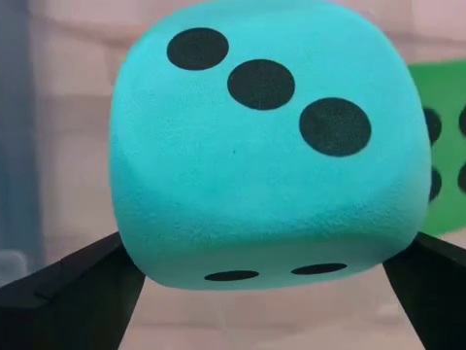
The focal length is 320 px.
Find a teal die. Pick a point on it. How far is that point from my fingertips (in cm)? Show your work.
Where the fingertips would meet: at (266, 232), depth ≈ 11.0 cm
Teal die: at (258, 146), depth ≈ 7.1 cm
Forward = object depth - fingertip depth = 7.1 - 11.0 = -3.9 cm
Right of the fingertips ≈ -0.5 cm
Down from the fingertips ≈ -2.6 cm
Total distance = √(forward² + right² + down²) = √((-3.9)² + (-0.5)² + (-2.6)²) = 4.7 cm
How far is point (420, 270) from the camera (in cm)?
8.5
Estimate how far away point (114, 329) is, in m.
0.08
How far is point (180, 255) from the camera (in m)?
0.07
